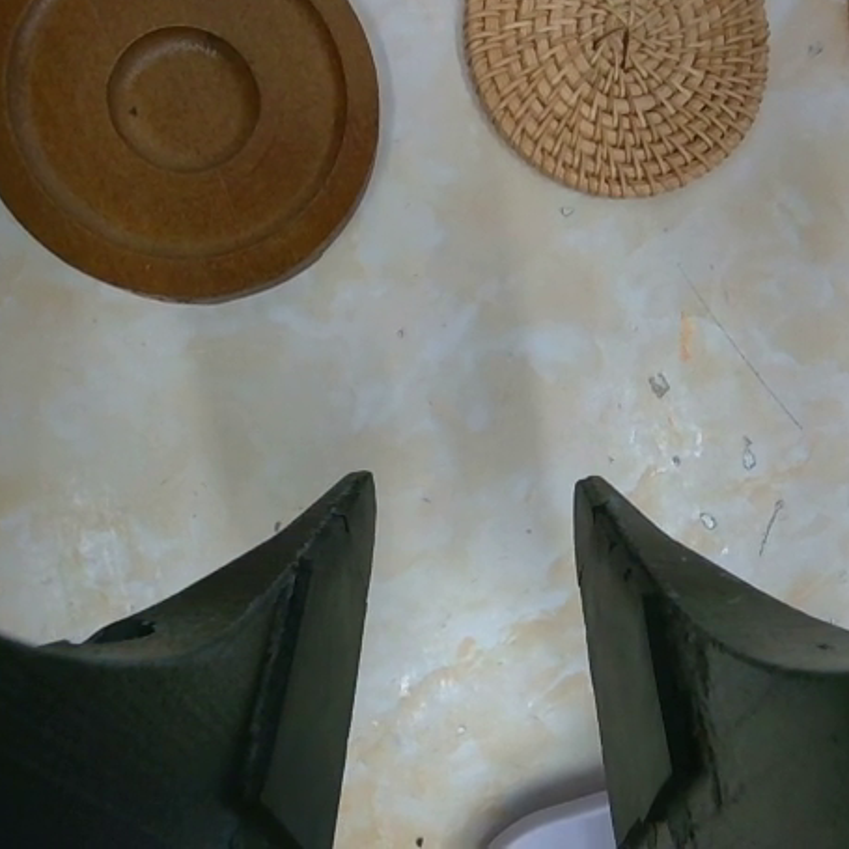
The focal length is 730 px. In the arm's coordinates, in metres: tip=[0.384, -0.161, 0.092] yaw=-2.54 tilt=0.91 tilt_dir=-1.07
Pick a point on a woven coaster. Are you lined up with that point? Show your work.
Woven coaster: at (620, 64)
Spot straight below the gripper: (447, 474)
Error right in the picture: about 0.052 m
Error up in the picture: about 0.125 m
Picture right, in the arm's axes = (cos(yaw), sin(yaw)) = (cos(-2.54), sin(-2.54)) = (-0.824, -0.566)
Picture up, in the arm's axes = (-sin(yaw), cos(yaw)) = (0.566, -0.824)
Move = error right * picture right + error up * picture up = 0.052 * (-0.824, -0.566) + 0.125 * (0.566, -0.824) = (0.028, -0.132) m
Target = tip + move = (0.384, -0.161) + (0.028, -0.132) = (0.412, -0.293) m
Length of the move = sqrt(0.028^2 + (-0.132)^2) = 0.135 m
Lined up (within 0.02 m)? 0.135 >= 0.02, so no
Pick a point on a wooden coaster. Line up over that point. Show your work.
Wooden coaster: at (172, 107)
Spot straight below the gripper: (447, 474)
Error right in the picture: about -0.078 m
Error up in the picture: about 0.105 m
Picture right, in the arm's axes = (cos(yaw), sin(yaw)) = (cos(-2.54), sin(-2.54)) = (-0.824, -0.566)
Picture up, in the arm's axes = (-sin(yaw), cos(yaw)) = (0.566, -0.824)
Move = error right * picture right + error up * picture up = -0.078 * (-0.824, -0.566) + 0.105 * (0.566, -0.824) = (0.124, -0.042) m
Target = tip + move = (0.384, -0.161) + (0.124, -0.042) = (0.508, -0.203) m
Length of the move = sqrt(0.124^2 + (-0.042)^2) = 0.131 m
Lined up already (within 0.02 m)? 0.131 >= 0.02, so no
